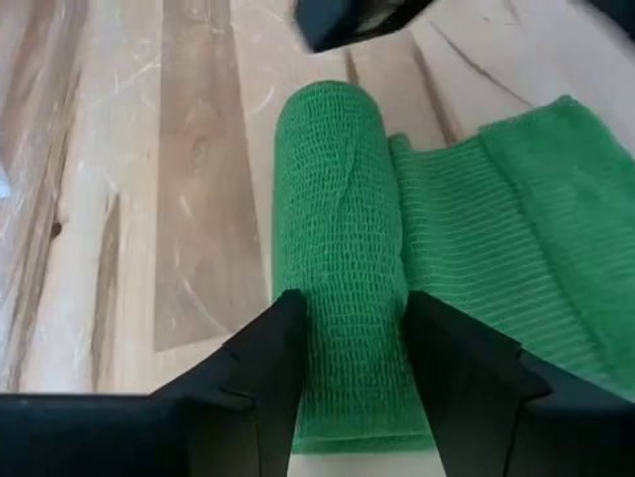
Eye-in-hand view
Prompt: How far is the bandage at (x=336, y=252) from where the picture was taken, in millimetres? Roughly is fine. Number only.
Response: 117

Prompt: How far is the spot at pixel (x=9, y=259) from where the picture was taken, in millimetres? Roughly is fine. Number only.
Response: 170

Prompt: How far is the spot at pixel (x=11, y=414) from where the picture was taken, in millimetres? Roughly is fine. Number only.
Response: 35

Prompt: How far is the spot at pixel (x=49, y=257) from where the picture was taken, in millimetres? Roughly is fine. Number only.
Response: 168

Prompt: How far is the spot at pixel (x=298, y=278) from where the picture was taken, in millimetres? Roughly is fine. Number only.
Response: 117

Prompt: How far is the spot at pixel (x=48, y=251) from where the picture was taken, in millimetres? Roughly is fine. Number only.
Response: 169

Prompt: Need depth of the spot at pixel (x=468, y=212) from the camera. (in millimetres) Roughly is fine. Number only.
Response: 156

